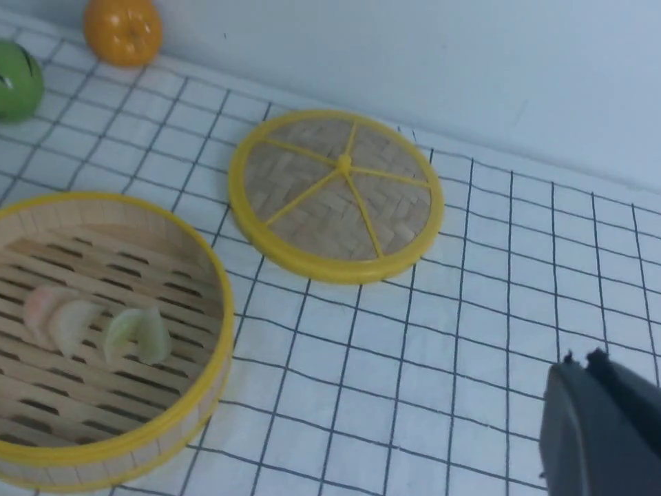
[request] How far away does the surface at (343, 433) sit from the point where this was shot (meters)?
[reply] 0.498 meters
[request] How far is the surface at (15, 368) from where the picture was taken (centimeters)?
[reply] 45.6 centimeters
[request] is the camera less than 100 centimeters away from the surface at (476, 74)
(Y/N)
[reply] Y
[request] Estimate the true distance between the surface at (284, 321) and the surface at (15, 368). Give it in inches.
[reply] 8.4 inches
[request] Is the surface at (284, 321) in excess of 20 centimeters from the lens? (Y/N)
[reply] Y
